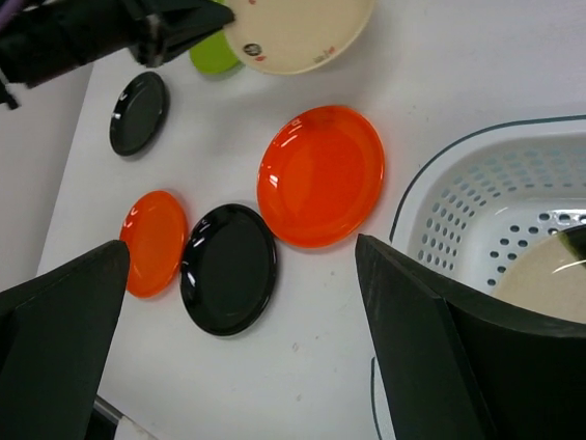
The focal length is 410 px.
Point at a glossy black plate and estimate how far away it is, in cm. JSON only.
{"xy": [229, 255], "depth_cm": 47.8}
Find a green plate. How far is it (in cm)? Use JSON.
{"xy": [211, 55], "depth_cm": 60.4}
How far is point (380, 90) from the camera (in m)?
0.415
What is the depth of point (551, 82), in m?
0.318
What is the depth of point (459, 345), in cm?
7.4
